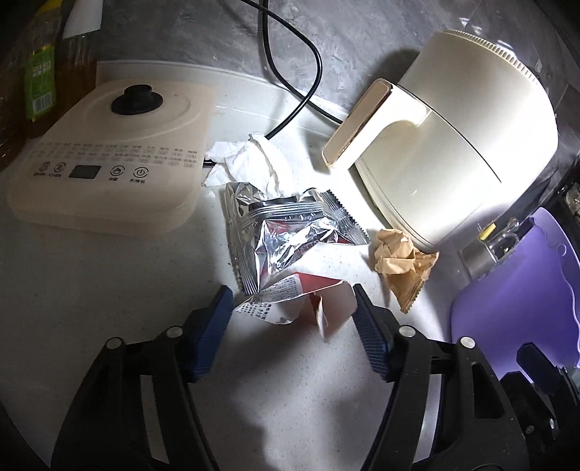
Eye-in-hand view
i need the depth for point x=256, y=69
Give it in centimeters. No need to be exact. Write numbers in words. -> twenty-four centimetres
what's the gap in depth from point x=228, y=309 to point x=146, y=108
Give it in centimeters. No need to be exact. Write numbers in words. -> five centimetres
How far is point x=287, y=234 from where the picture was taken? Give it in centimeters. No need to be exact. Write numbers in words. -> thirteen centimetres
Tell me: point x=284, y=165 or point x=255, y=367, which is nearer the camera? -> point x=255, y=367
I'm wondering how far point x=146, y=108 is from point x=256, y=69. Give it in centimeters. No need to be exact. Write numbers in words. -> sixteen centimetres
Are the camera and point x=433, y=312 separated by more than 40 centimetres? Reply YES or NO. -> NO
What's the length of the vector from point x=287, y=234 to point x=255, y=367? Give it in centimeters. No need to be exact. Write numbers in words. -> eight centimetres
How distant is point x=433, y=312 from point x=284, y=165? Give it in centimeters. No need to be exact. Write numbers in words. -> twenty-two centimetres
